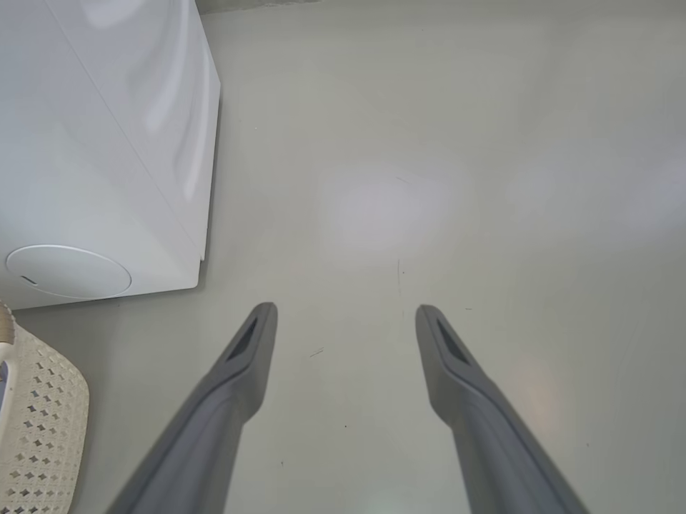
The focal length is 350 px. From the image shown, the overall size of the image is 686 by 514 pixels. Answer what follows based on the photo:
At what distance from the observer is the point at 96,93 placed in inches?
8.97

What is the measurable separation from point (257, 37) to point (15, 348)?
704 mm

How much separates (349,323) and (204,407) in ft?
1.07

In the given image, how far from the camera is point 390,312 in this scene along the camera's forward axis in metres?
0.39

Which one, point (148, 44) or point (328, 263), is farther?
point (328, 263)

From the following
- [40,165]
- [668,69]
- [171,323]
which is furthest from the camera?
[668,69]

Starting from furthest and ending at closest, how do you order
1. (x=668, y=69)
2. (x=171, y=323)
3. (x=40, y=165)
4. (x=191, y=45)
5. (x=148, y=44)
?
(x=668, y=69), (x=191, y=45), (x=171, y=323), (x=148, y=44), (x=40, y=165)

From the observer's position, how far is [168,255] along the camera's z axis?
1.045ft

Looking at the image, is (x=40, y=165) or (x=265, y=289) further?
(x=265, y=289)

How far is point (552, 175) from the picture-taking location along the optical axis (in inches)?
19.13

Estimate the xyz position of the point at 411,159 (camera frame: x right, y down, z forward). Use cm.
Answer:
(9.8, -14.0, 51.3)

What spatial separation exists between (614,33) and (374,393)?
0.83m

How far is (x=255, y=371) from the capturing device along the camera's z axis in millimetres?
76

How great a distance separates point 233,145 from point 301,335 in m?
0.33

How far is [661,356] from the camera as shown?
35.6cm

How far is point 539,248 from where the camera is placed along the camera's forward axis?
426mm

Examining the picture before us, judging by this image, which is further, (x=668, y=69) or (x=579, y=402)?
(x=668, y=69)

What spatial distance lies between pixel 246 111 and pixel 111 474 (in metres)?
0.52

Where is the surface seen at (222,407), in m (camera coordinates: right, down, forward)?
(-0.022, 0.028, 0.065)

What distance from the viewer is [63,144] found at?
0.20 meters

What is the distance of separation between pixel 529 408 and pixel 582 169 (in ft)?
1.12

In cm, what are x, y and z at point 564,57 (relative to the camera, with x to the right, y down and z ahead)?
(40.3, -36.4, 63.9)

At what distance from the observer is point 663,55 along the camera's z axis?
0.64 metres
